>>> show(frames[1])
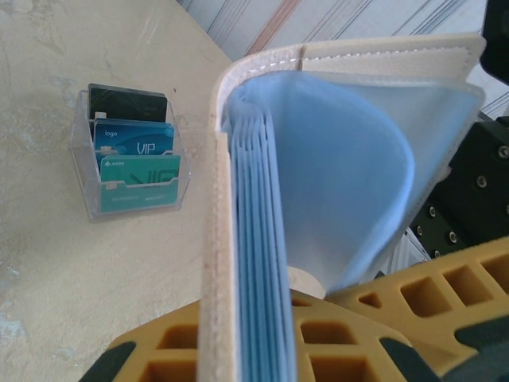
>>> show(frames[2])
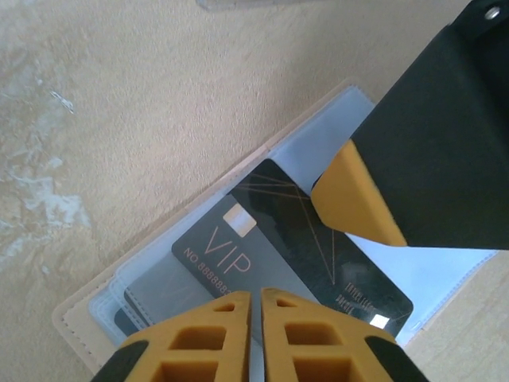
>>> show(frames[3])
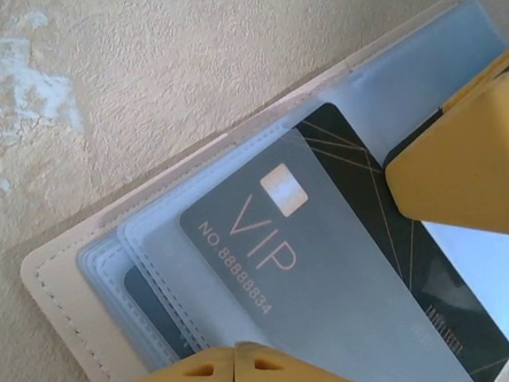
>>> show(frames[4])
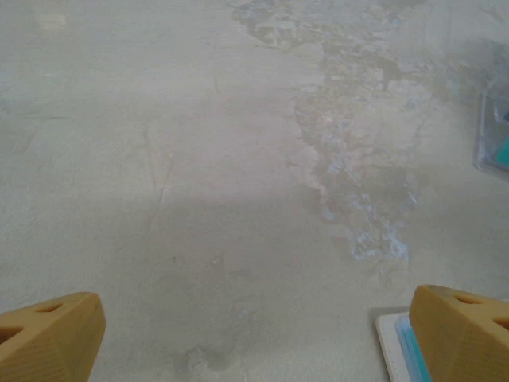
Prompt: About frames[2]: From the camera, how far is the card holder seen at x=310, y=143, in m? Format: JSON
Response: {"answer_m": 0.14}

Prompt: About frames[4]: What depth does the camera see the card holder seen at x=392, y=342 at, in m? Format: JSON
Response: {"answer_m": 0.19}

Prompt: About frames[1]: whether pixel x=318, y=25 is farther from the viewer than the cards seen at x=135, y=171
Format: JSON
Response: {"answer": true}

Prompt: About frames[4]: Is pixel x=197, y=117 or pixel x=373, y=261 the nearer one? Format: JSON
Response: {"answer": "pixel x=373, y=261"}

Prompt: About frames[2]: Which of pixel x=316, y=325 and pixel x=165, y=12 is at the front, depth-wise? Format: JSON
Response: {"answer": "pixel x=316, y=325"}

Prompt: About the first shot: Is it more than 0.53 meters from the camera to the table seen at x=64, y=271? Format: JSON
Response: {"answer": false}

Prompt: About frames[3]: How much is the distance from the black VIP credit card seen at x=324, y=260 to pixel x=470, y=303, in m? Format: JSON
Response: {"answer_m": 0.05}

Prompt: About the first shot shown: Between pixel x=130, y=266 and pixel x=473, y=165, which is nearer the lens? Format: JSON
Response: {"answer": "pixel x=473, y=165"}

